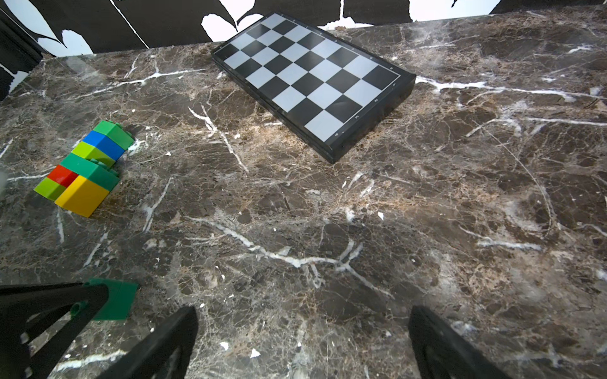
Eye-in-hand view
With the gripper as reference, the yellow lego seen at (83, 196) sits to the left.
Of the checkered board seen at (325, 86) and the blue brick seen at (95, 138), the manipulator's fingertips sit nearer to the checkered board.
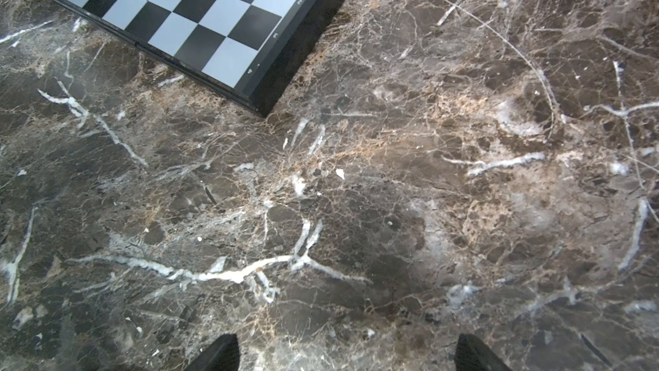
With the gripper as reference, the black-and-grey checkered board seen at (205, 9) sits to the left.
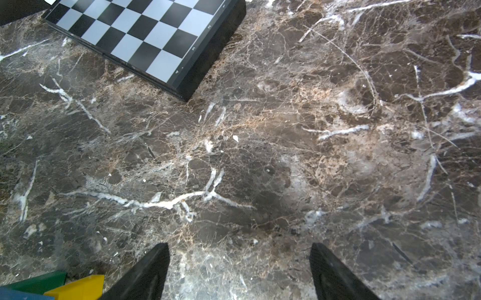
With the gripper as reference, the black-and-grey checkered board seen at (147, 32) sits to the left.
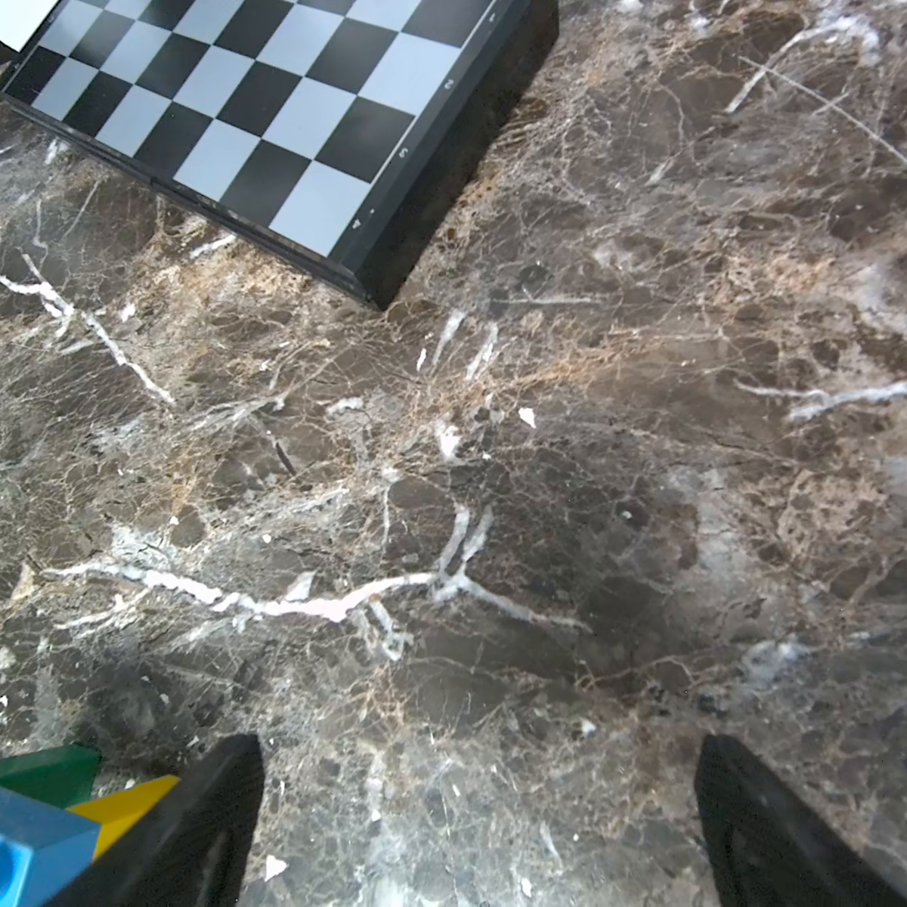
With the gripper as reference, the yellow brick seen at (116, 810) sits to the left.
